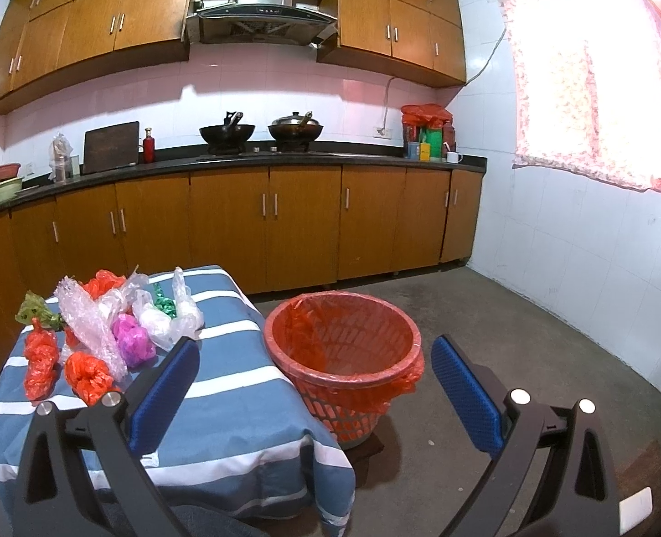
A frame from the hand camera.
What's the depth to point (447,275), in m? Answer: About 1.900 m from the camera.
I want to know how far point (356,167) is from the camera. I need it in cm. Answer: It's roughly 139.9 cm from the lens.
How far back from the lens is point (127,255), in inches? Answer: It's roughly 43.2 in from the lens.
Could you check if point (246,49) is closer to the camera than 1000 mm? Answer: no
